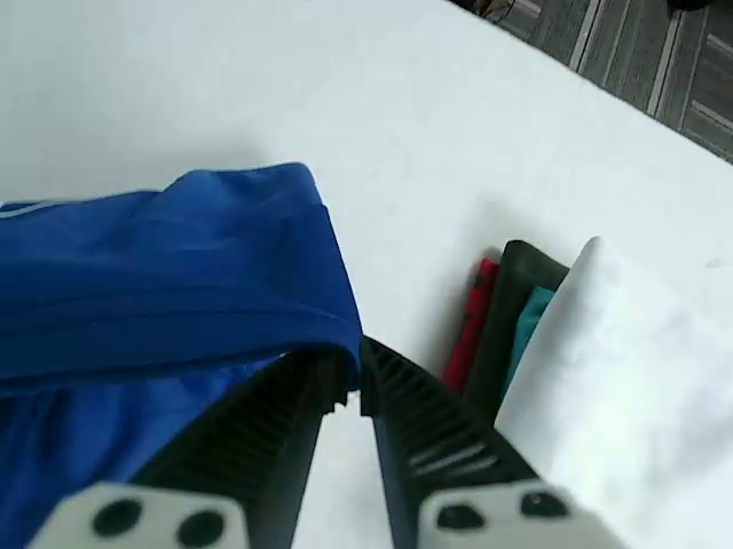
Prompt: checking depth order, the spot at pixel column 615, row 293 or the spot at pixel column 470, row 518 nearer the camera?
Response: Pretty sure it's the spot at pixel column 470, row 518.

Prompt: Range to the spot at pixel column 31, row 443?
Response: That's 8.5in.

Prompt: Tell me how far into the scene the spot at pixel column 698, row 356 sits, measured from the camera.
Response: The camera is 9.7in from the spot at pixel column 698, row 356.

